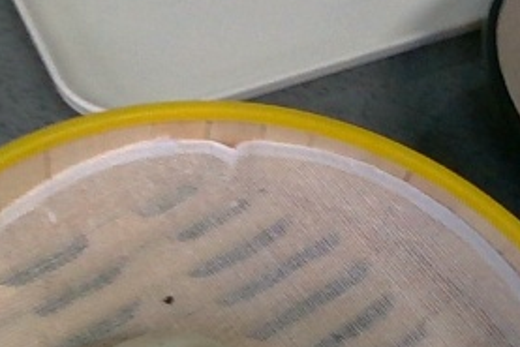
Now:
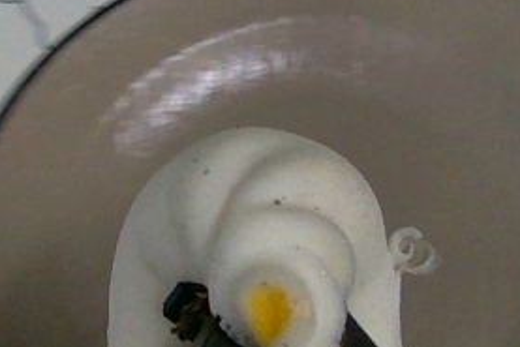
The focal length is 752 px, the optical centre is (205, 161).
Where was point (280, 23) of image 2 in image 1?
out of view
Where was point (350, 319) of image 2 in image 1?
on the gripper
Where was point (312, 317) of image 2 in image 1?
moved
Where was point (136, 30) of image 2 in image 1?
out of view
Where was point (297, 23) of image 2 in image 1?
out of view
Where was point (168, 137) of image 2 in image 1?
out of view
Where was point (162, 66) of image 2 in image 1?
out of view
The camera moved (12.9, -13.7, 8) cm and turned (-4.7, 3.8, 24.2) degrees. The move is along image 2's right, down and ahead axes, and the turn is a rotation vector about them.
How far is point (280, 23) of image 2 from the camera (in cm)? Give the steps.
Match in image 1: out of view, so can't triangulate
Depth by eye ≈ 26.6 cm
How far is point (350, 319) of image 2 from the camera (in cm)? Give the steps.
Match in image 1: it moves with the camera, so can't triangulate
Depth by eye ≈ 8.5 cm
